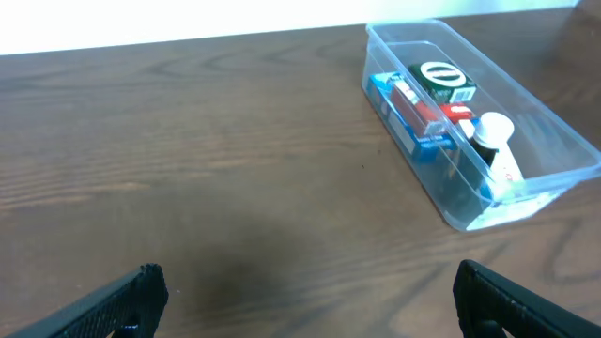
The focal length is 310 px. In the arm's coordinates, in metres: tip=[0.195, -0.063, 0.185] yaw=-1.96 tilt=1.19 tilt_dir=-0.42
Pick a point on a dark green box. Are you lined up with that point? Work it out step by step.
Dark green box: pixel (449, 87)
Spot straight below the gripper: below the picture
Offset right in the picture ≈ 0.182 m
Offset up in the picture ≈ 0.280 m
Picture right, in the arm's axes = (cos(yaw), sin(yaw)) = (cos(-1.96), sin(-1.96)) = (-0.379, -0.925)
Picture up, in the arm's axes = (-sin(yaw), cos(yaw)) = (0.925, -0.379)
Move = offset right × picture right + offset up × picture up = 0.182 × (-0.379, -0.925) + 0.280 × (0.925, -0.379) = (0.190, -0.274) m
New position = tip + move = (0.195, -0.063) + (0.190, -0.274) = (0.385, -0.337) m
Length of the move = √(0.190² + (-0.274)²) = 0.333 m
Lined up (within 0.02 m)? 0.333 ≥ 0.02, so no
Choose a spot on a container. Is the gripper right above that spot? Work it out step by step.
Container: pixel (558, 159)
Spot straight below the gripper: below the picture
Offset right in the picture ≈ 0.283 m
Offset up in the picture ≈ 0.188 m
Picture right, in the arm's axes = (cos(yaw), sin(yaw)) = (cos(-1.96), sin(-1.96)) = (-0.379, -0.925)
Picture up, in the arm's axes = (-sin(yaw), cos(yaw)) = (0.925, -0.379)
Move = offset right × picture right + offset up × picture up = 0.283 × (-0.379, -0.925) + 0.188 × (0.925, -0.379) = (0.067, -0.333) m
New position = tip + move = (0.195, -0.063) + (0.067, -0.333) = (0.262, -0.396) m
Length of the move = √(0.067² + (-0.333)²) = 0.340 m
Lined up (within 0.02 m)? 0.340 ≥ 0.02, so no
